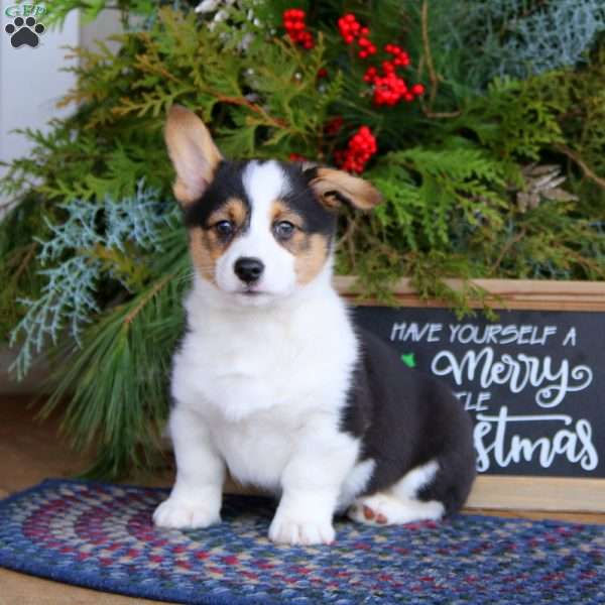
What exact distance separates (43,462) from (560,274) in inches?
59.1

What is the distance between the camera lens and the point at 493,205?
272 centimetres

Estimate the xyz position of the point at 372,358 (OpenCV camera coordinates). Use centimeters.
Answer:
(16, 13, 224)

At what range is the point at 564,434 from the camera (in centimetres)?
246

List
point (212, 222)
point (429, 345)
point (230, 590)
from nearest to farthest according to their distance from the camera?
1. point (230, 590)
2. point (212, 222)
3. point (429, 345)

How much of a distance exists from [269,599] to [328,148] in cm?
144

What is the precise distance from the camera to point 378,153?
2807 mm

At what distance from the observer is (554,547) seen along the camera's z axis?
2.05m

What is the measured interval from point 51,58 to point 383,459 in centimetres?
207

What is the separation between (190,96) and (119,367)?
2.53 ft

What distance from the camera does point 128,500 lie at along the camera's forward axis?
90.4 inches

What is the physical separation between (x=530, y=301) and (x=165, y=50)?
113cm

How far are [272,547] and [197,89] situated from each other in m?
1.23

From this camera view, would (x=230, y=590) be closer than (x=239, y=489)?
Yes

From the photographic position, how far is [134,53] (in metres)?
2.75

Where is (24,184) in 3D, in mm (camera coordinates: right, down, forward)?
(-924, -394, 3301)

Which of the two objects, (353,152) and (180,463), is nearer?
(180,463)

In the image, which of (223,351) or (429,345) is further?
(429,345)

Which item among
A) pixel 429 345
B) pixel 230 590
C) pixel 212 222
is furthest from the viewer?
pixel 429 345

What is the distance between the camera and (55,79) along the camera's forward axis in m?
3.53

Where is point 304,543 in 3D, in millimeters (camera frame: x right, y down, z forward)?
(3, 483, 1984)

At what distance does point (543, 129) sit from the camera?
265cm

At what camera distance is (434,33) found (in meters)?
2.69
